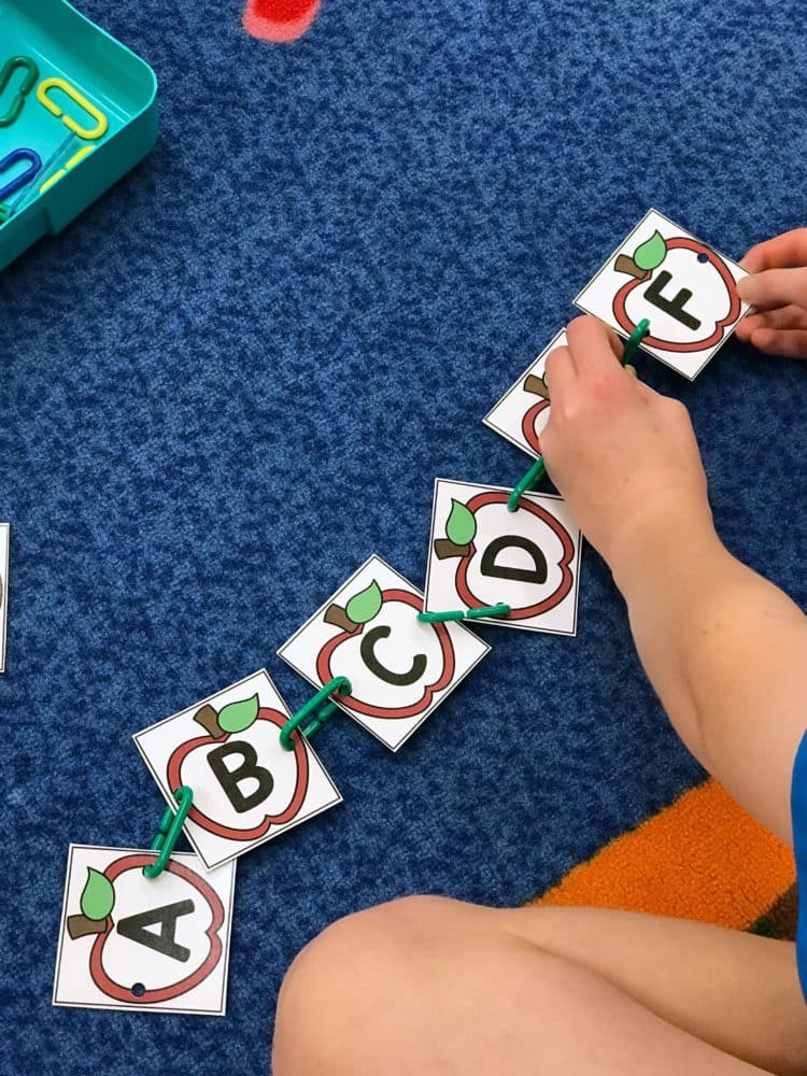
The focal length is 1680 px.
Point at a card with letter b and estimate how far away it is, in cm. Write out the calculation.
Pixel: (237, 768)
Endpoints: (172, 717), (299, 822)
Size in pixels = √((299 − 172)² + (822 − 717)²) = 165 px
Physical size ≈ 7.0 cm
Depth = focal length × physical size / size in pixels = 1680 × 7.0 / 165 = 71.3 cm
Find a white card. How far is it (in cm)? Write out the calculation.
Pixel: (383, 653)
Endpoints: (316, 612), (452, 690)
Size in pixels = √((452 − 316)² + (690 − 612)²) = 157 px
Physical size ≈ 6.8 cm
Depth = focal length × physical size / size in pixels = 1680 × 6.8 / 157 = 72.8 cm
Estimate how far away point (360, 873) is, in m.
0.71
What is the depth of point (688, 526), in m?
0.70
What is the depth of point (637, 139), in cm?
81.1
